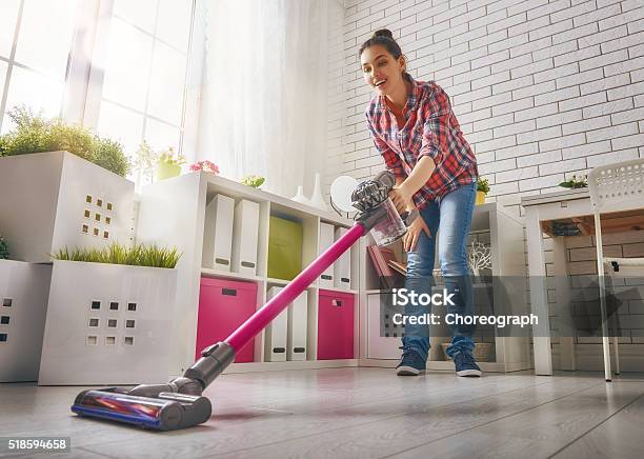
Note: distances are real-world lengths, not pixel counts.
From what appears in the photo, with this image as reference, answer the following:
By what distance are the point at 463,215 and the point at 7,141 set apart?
5.23ft

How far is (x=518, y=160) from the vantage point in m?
2.94

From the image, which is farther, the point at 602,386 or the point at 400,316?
the point at 400,316

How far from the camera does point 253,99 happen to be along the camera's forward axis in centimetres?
305

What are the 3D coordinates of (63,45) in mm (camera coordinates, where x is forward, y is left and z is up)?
(2404, 1230, 874)

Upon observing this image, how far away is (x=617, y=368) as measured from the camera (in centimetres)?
227

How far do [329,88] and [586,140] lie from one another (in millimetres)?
1872

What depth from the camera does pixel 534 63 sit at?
299 cm

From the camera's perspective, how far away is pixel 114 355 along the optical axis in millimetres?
1354

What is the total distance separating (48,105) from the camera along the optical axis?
2309mm

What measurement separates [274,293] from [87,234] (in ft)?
3.10

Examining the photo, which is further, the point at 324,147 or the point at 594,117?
the point at 324,147

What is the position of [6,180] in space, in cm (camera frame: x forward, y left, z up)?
(156, 97, 15)

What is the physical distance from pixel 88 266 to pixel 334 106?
2737mm

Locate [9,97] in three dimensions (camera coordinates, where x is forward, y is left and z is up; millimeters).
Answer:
(2197, 1358, 575)

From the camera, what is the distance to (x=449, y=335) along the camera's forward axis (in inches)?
98.7

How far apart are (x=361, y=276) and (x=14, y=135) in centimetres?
184

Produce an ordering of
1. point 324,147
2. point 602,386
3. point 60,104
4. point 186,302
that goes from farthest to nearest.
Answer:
1. point 324,147
2. point 60,104
3. point 186,302
4. point 602,386

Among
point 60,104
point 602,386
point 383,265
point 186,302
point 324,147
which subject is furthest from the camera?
point 324,147

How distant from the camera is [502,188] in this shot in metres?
2.96

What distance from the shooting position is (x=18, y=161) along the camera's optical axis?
5.09 ft

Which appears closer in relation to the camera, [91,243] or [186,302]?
[91,243]

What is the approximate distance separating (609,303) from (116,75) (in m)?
2.78
